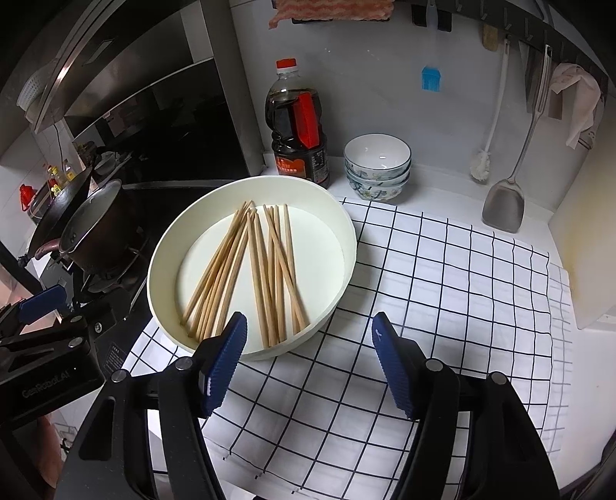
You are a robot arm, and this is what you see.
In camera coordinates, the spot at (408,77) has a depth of 0.28 meters.
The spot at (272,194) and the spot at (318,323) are 0.25 meters apart.
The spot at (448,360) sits 0.25 meters from the camera.
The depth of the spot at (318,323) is 0.22 meters.
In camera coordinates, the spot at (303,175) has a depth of 0.41 meters.
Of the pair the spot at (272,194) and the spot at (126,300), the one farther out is the spot at (272,194).
